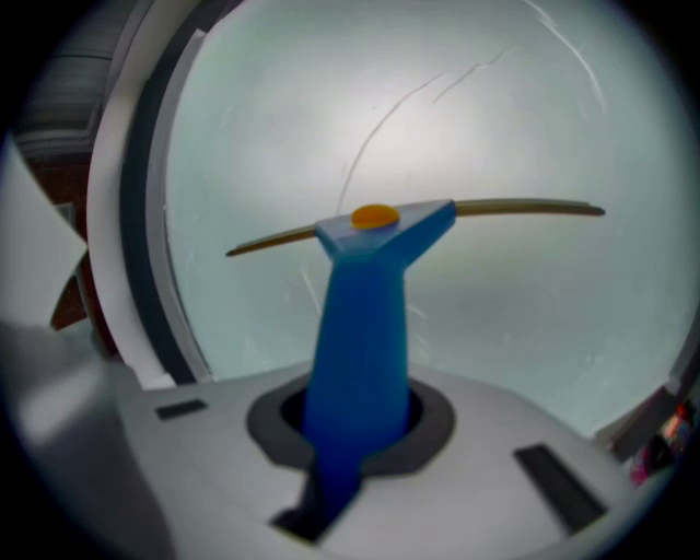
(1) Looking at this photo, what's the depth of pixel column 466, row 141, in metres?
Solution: 0.084
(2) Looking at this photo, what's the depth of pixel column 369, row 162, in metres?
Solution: 0.110
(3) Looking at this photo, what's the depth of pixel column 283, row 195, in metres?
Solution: 0.140
